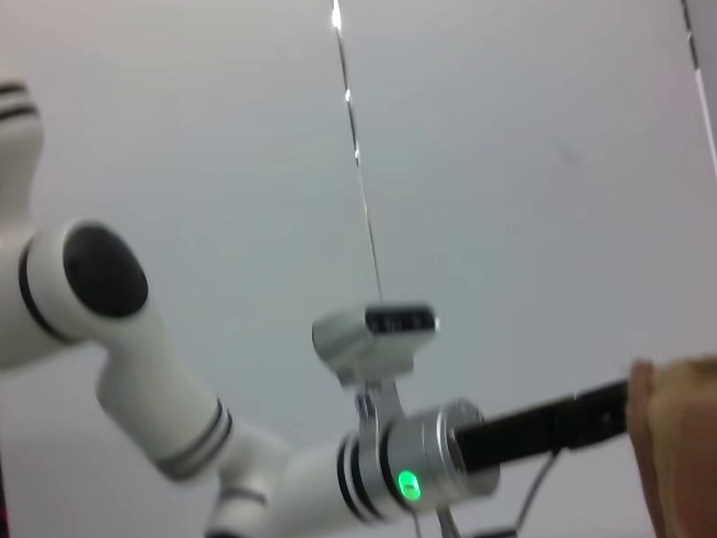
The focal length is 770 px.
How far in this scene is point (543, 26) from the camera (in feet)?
2.975

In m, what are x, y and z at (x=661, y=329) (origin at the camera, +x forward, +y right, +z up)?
(0.887, 0.346, -0.069)

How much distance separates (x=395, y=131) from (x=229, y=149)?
0.616ft

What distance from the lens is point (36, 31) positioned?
0.838 m

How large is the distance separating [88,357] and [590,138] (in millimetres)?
614

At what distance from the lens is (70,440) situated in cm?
81.0

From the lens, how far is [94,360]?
82.2 centimetres

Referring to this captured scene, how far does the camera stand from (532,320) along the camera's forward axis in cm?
87.0

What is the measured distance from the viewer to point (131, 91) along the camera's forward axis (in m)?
0.844

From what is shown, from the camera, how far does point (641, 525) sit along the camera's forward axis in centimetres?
85.6

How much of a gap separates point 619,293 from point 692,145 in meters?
0.199

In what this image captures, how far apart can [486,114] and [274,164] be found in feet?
0.822

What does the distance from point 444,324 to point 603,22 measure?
1.330 ft

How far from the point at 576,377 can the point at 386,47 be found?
1.416 feet

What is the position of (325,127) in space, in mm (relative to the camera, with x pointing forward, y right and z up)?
(864, -37, 159)

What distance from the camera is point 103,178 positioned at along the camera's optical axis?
2.722 feet

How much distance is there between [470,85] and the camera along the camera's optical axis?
889 mm

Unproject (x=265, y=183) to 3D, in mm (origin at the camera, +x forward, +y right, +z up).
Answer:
(850, -103, 95)
